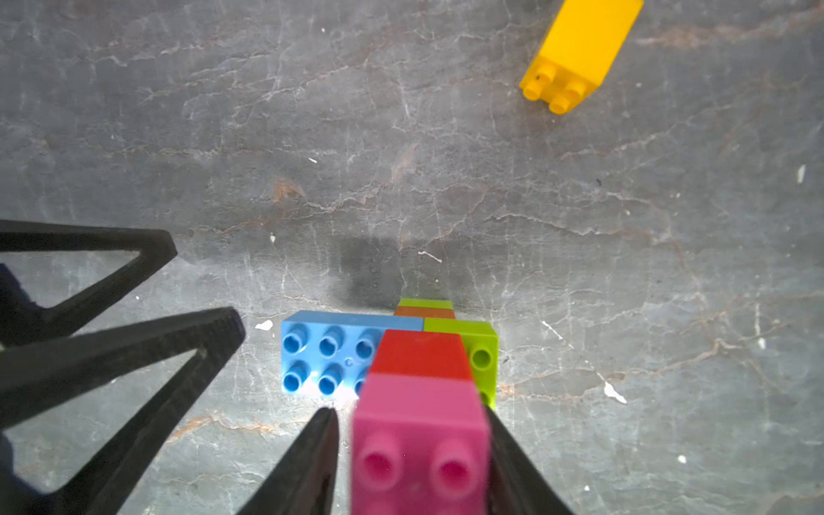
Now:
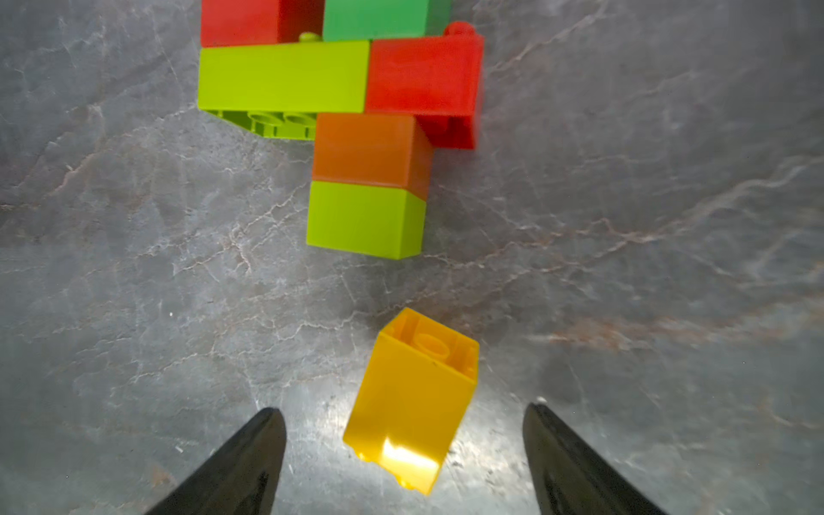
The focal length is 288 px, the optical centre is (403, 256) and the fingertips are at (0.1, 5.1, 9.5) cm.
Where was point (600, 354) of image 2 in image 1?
[679, 50]
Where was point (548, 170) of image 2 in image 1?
out of view
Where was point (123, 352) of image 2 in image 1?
[257, 69]
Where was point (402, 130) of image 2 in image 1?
out of view
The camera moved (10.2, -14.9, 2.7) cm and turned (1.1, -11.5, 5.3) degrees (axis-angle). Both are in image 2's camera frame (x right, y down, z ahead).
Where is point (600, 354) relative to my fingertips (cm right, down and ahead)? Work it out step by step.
Match in image 1: (679, 50)
Lens distortion: small
Without the rotation = (679, 50) rotated by (-1.1, 11.5, -5.3) degrees = (784, -26)
Disparity in y = -26 − 354 = -380 px
Pixels from centre = -26 − 256 = -282 px
Depth = (focal length × move down − pixels from centre × move ahead) / disparity = (288 × (-14.9) − (-282) × 2.7) / (-380) = (-4291.2 − (-761.4)) / (-380) = -3529.8 / (-380) = 9.3 cm
Right of the camera ≈ 6.4 cm
Down from the camera ≈ 2.9 cm
Offset = (right, down, depth) − fingertips = (6.4, 2.9, 9.3) − (0.1, 5.1, 9.5) = (6.3, -2.2, -0.2) cm
Would the fingertips close on that exact spot? no
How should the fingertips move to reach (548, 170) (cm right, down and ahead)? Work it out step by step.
Match in image 1: out of view, so can't triangulate
Depth by eye ≈ 10.1 cm
Right of the camera ≈ 5.1 cm
Down from the camera ≈ -2.8 cm
Offset = (right, down, depth) − fingertips = (5.1, -2.8, 10.1) − (0.1, 5.1, 9.5) = (5.0, -7.9, 0.6) cm
Would the fingertips close on that exact spot? no
